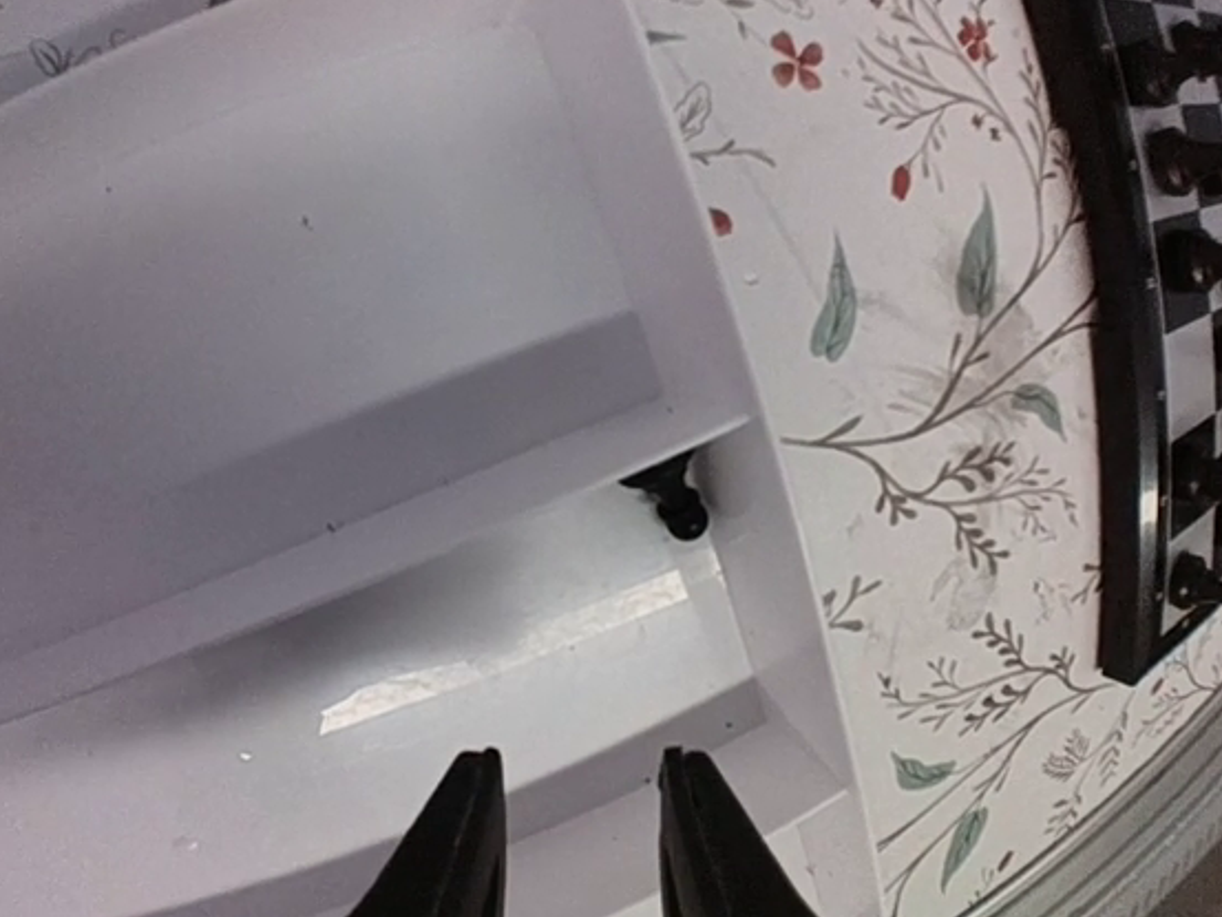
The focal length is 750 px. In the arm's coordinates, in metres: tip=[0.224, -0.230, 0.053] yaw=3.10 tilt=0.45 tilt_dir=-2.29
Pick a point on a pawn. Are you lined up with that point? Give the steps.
Pawn: pixel (1194, 586)
Where the gripper would land: (514, 647)
Error right in the picture ~ 0.200 m
Error up in the picture ~ -0.014 m, after correcting for the viewing angle (in raw pixels, the point is above the landing spot)
Picture right, in the arm's axes = (cos(yaw), sin(yaw)) = (cos(3.10), sin(3.10)) = (-0.999, 0.042)
Picture up, in the arm's axes = (-sin(yaw), cos(yaw)) = (-0.042, -0.999)
Move = error right * picture right + error up * picture up = 0.200 * (-0.999, 0.042) + (-0.014) * (-0.042, -0.999) = (-0.199, 0.022) m
Goal = tip + move = (0.224, -0.230) + (-0.199, 0.022) = (0.025, -0.208) m
Distance to move = sqrt((-0.199)**2 + 0.022**2) = 0.200 m
Lined up (within 0.02 m)? 0.200 >= 0.02, so no
